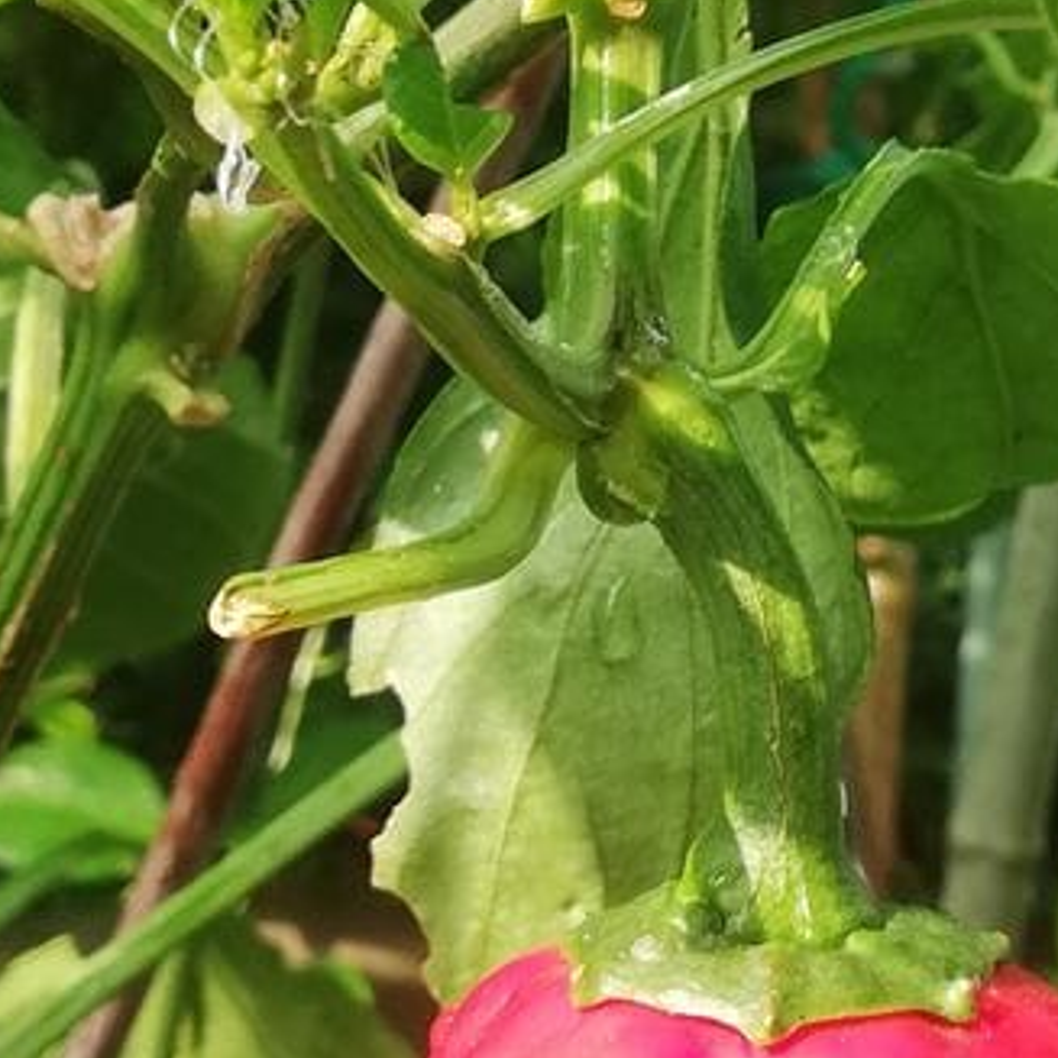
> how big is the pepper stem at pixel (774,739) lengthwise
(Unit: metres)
about 0.051 metres
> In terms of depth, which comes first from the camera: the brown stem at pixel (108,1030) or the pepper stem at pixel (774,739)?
the pepper stem
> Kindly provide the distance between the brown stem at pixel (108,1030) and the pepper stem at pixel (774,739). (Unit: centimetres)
about 19.8 centimetres
